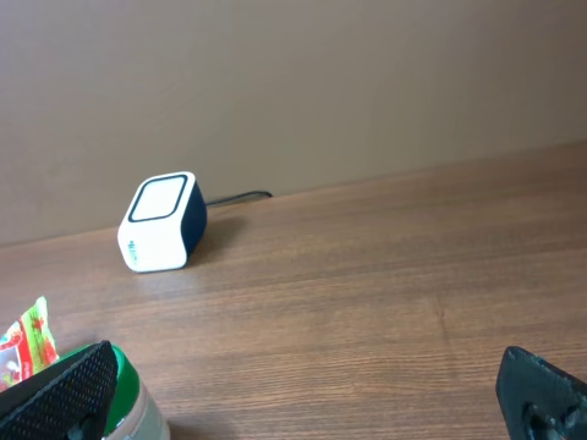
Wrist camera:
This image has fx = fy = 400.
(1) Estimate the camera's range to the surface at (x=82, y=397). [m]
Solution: 0.083 m.
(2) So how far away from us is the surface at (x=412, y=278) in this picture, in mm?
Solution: 383 mm.
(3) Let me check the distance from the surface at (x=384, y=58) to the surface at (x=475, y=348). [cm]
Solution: 38.8 cm.
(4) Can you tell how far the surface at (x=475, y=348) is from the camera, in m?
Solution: 0.293 m.
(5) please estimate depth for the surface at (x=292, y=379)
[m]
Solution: 0.312 m.
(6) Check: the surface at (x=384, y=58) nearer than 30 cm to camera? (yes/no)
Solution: No.
